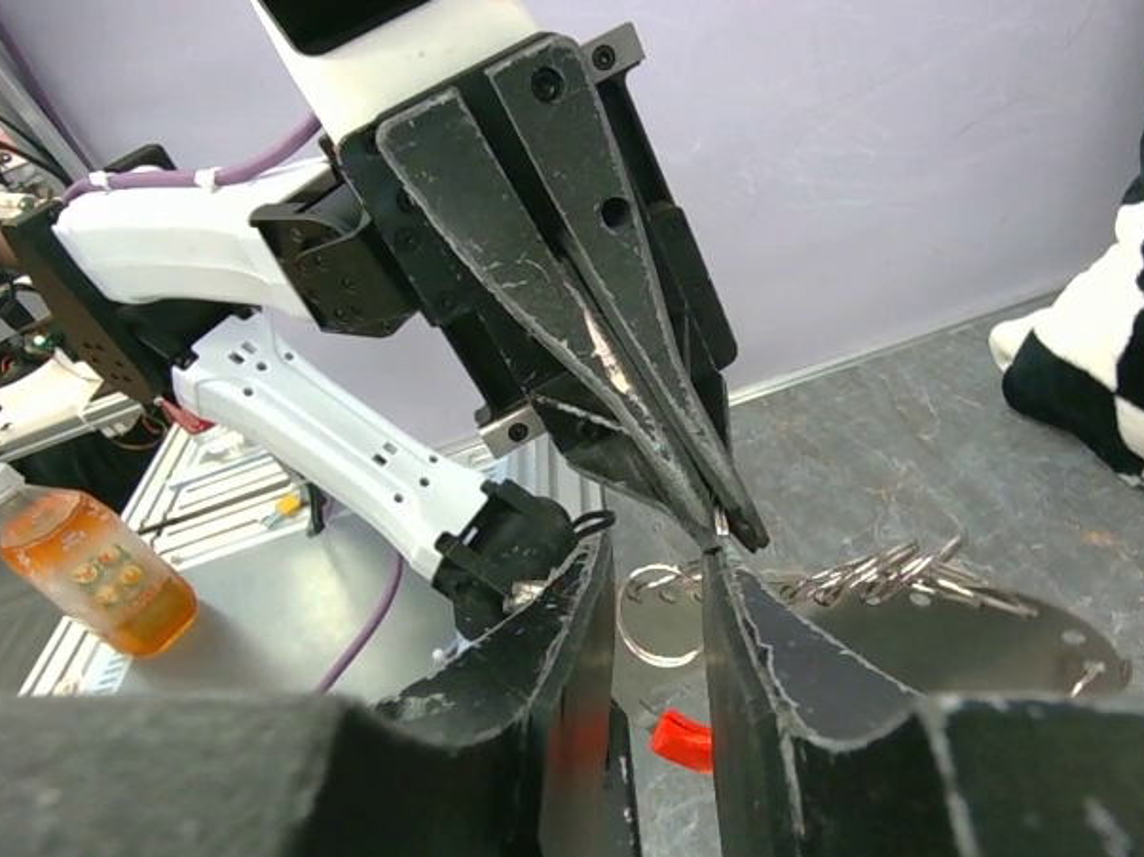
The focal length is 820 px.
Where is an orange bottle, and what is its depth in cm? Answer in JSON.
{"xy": [93, 569], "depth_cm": 67.9}
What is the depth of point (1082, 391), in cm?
53.9
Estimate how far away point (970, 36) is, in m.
0.666
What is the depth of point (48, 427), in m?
1.152
